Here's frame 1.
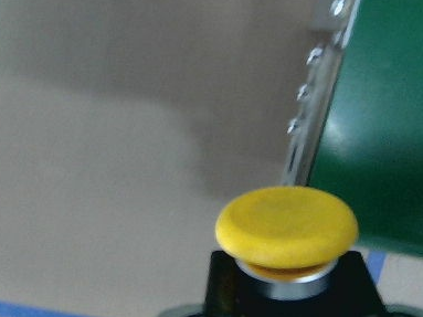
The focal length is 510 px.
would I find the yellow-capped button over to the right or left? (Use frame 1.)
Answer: right
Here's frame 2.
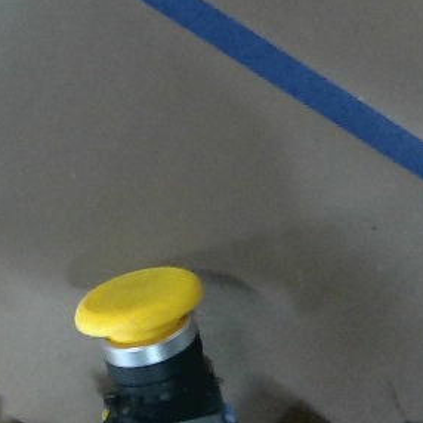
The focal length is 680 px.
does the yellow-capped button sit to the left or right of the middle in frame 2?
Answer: left
